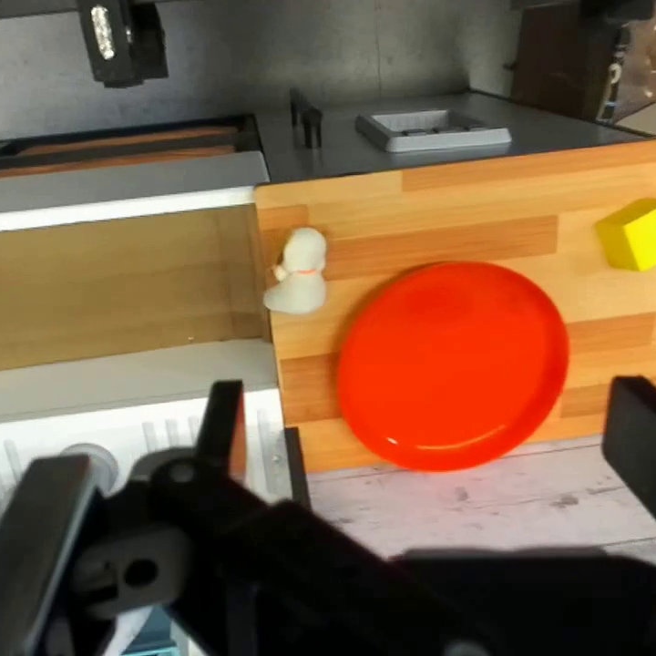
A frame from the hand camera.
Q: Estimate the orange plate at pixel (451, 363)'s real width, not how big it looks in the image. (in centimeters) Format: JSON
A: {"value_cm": 17.6}
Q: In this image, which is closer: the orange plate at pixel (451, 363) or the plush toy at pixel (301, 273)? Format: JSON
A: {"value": "plush toy"}
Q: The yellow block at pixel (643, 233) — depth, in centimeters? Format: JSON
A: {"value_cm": 46.4}
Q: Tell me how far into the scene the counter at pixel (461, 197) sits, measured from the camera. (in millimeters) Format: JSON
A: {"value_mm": 481}
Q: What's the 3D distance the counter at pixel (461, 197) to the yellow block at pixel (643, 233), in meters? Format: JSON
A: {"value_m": 0.127}
